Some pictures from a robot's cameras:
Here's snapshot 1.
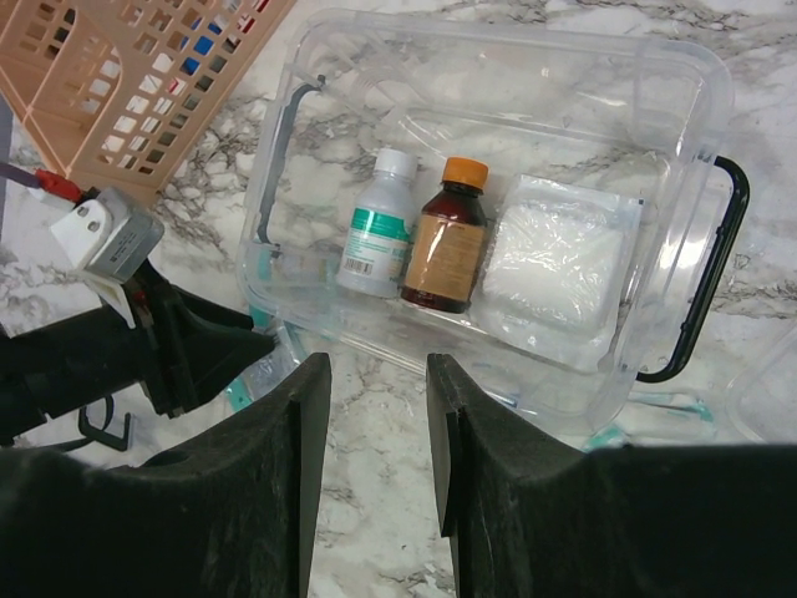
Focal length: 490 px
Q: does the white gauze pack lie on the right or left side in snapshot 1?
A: Right
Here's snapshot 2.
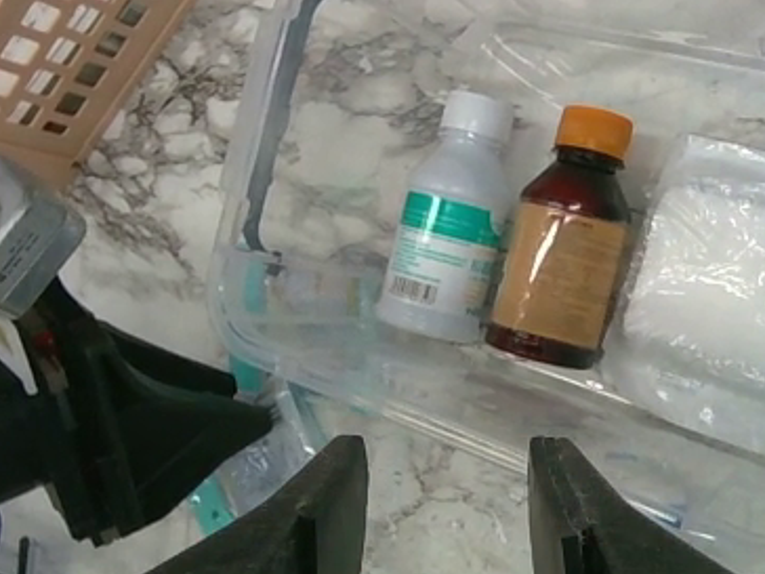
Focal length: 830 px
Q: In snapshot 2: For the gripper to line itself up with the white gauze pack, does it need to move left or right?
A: Right
